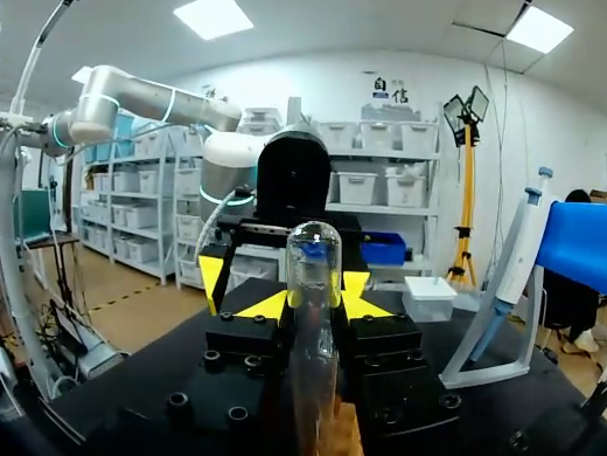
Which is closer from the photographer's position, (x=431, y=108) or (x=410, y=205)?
(x=410, y=205)

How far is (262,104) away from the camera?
2.408 meters

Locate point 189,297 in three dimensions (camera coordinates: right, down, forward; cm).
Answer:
(-109.3, 68.5, 213.3)

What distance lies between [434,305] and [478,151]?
87.62 inches

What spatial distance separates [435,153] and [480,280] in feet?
4.713

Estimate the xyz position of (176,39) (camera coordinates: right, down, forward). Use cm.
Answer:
(-144.7, -201.3, 184.6)

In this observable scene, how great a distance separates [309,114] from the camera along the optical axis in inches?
90.36

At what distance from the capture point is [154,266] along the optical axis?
97.94 inches

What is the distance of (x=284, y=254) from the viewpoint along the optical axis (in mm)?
1959

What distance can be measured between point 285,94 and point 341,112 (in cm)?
65.1

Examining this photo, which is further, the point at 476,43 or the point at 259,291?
the point at 476,43

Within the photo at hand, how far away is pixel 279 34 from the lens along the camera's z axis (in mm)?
1938

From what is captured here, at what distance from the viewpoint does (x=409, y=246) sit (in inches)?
86.96

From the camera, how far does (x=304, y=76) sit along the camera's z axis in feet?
7.444

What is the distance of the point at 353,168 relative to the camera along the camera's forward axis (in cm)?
215.0

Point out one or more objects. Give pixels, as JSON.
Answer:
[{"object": "clear test tube", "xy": [314, 327]}]

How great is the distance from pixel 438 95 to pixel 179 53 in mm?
3012

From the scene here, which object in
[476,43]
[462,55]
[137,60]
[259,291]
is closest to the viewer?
[259,291]
